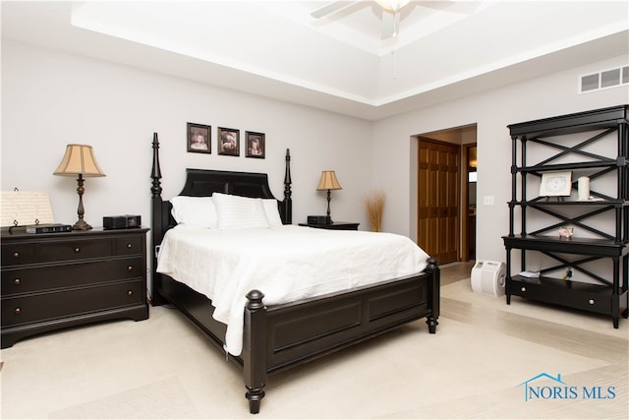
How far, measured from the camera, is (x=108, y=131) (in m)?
3.56

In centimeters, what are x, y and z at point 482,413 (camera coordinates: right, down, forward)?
(89, 107, 180)

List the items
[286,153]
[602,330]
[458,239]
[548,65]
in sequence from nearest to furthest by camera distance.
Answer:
[602,330] → [548,65] → [286,153] → [458,239]

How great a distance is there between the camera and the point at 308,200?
5.20 metres

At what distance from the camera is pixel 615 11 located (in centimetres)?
292

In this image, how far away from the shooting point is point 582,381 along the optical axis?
2.12m

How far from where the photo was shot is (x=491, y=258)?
4.51 meters

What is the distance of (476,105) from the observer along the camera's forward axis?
15.2ft

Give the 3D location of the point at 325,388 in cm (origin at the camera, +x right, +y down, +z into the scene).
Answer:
(7, 108, 207)

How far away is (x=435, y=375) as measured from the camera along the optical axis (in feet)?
7.21

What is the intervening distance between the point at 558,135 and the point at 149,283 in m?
4.84

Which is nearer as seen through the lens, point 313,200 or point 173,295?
point 173,295

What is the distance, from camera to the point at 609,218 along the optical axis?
3.52 meters

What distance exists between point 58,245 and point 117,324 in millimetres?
871

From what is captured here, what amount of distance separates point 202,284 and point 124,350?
840 millimetres

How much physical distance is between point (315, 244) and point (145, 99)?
2738 millimetres

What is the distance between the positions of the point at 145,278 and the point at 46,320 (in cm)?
79

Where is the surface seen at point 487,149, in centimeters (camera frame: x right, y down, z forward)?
(229, -81, 452)

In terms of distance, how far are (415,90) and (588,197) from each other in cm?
237

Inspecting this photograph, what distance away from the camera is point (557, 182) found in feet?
12.1

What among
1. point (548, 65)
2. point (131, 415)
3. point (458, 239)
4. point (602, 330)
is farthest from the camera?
point (458, 239)

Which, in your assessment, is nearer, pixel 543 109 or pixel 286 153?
pixel 543 109

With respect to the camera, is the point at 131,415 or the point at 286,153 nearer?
the point at 131,415
